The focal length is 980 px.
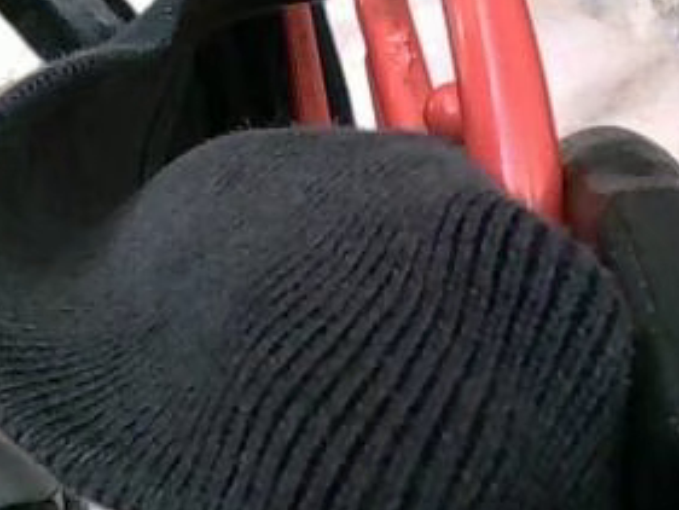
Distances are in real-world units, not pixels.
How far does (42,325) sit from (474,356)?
0.113 ft

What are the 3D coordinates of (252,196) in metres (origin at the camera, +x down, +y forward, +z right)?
(-0.004, 0.074, -0.006)

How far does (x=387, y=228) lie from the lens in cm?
6.6

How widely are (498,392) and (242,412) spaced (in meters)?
0.016

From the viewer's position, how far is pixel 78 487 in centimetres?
6.5

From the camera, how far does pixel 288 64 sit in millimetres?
148

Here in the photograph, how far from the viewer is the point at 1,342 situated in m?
0.075

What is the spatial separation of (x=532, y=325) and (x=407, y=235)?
0.034 ft

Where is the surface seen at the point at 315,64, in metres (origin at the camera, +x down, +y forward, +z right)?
(-0.029, 0.148, -0.003)

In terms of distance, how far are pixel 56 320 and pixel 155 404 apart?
0.051 feet

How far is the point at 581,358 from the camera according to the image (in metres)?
0.060

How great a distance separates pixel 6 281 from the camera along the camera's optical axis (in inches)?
3.12

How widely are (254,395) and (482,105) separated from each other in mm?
34

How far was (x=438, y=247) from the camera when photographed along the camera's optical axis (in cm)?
6.3

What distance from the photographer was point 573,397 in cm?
5.9

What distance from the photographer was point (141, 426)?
0.209 feet

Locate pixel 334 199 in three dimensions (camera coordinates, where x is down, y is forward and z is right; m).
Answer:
(-0.004, 0.070, 0.000)
